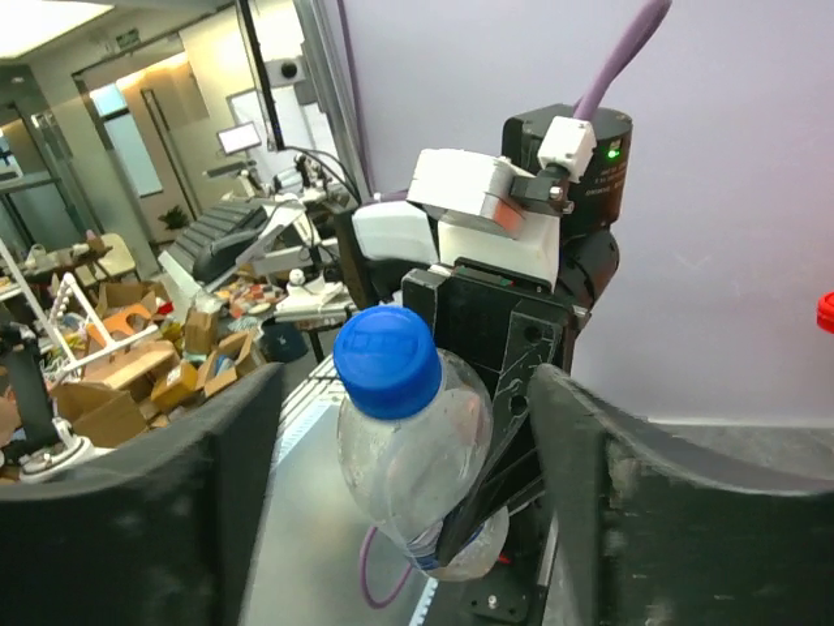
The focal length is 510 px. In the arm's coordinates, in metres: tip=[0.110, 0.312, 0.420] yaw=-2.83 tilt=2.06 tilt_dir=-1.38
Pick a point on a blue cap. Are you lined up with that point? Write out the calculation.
Blue cap: at (386, 359)
Where the gripper would land if lowered straight down: (407, 375)
Gap right in the image ≈ -0.004 m
Gap up in the image ≈ -0.004 m
Image right, in the arm's axes = (cos(yaw), sin(yaw)) = (cos(-2.83), sin(-2.83)) = (-0.952, -0.307)
Image up, in the arm's axes = (-sin(yaw), cos(yaw)) = (0.307, -0.952)
Move = gap right × image right + gap up × image up = -0.004 × (-0.952, -0.307) + (-0.004) × (0.307, -0.952) = (0.003, 0.005) m
Target = tip + move = (0.110, 0.312) + (0.003, 0.005) = (0.113, 0.317) m
Distance to move = √(0.003² + 0.005²) = 0.006 m
Lined up (within 0.02 m)? 0.006 < 0.02, so yes
